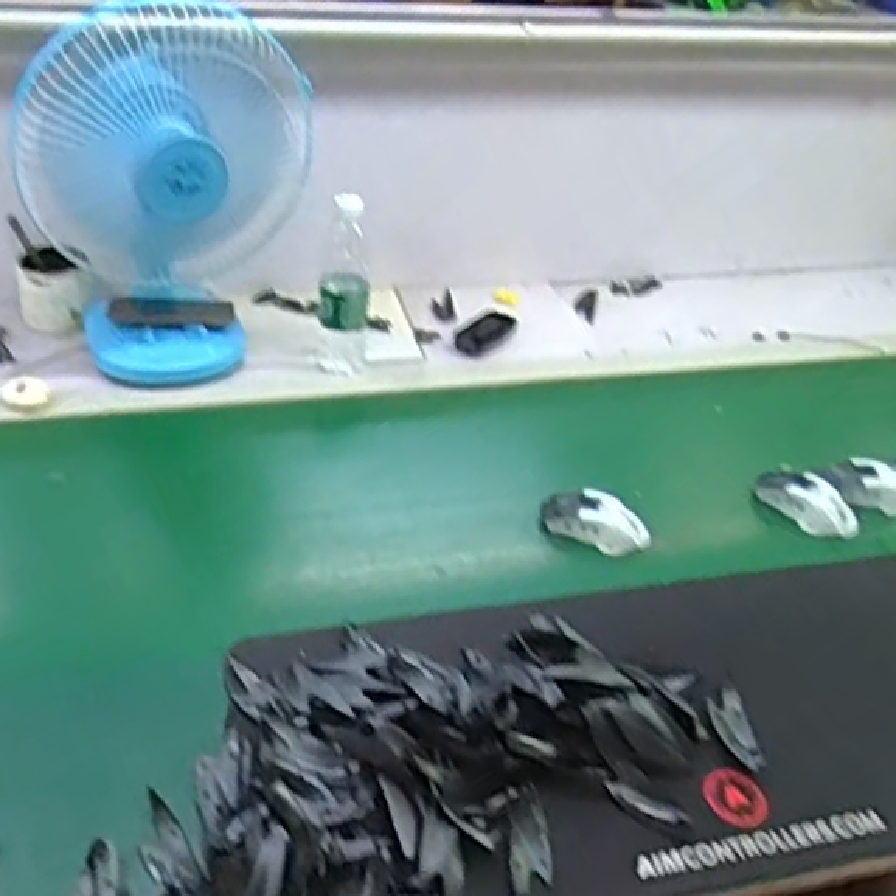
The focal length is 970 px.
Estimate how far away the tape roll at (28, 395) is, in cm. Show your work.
Edge pixels: (0, 393), (51, 393)
Real size ≈ 6.3 cm
Size in the image = 51 - 0 = 51 px
Distance from the camera = focal length × real size / size in the image = 970 × 6.3 / 51 = 119.8 cm
